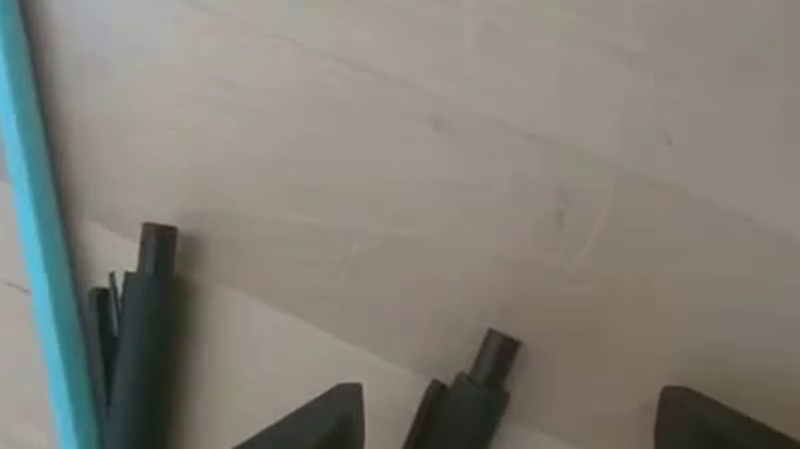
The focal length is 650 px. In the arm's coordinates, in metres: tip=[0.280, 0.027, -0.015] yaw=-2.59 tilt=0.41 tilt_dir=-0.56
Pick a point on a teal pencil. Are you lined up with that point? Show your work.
Teal pencil: pixel (16, 106)
Going straight down, the gripper lands at: (523, 420)
Offset right in the picture ~ -0.093 m
Offset up in the picture ~ 0.056 m
Picture right, in the arm's axes = (cos(yaw), sin(yaw)) = (cos(-2.59), sin(-2.59)) = (-0.852, -0.524)
Picture up, in the arm's axes = (-sin(yaw), cos(yaw)) = (0.524, -0.852)
Move = offset right * picture right + offset up * picture up = -0.093 * (-0.852, -0.524) + 0.056 * (0.524, -0.852) = (0.109, 0.001) m
Target = tip + move = (0.280, 0.027) + (0.109, 0.001) = (0.389, 0.028) m
Distance to move = sqrt(0.109**2 + 0.001**2) = 0.109 m
Lined up (within 0.02 m)? 0.109 >= 0.02, so no
